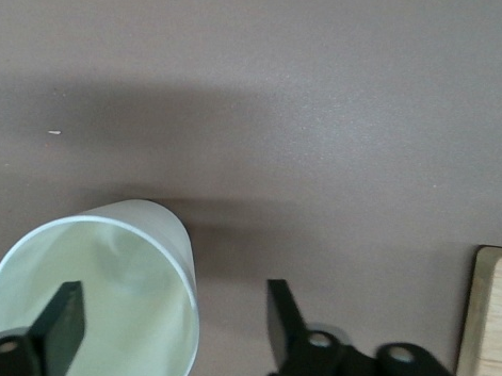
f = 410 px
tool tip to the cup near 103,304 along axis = 3.9 cm.
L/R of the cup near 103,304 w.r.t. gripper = Left.
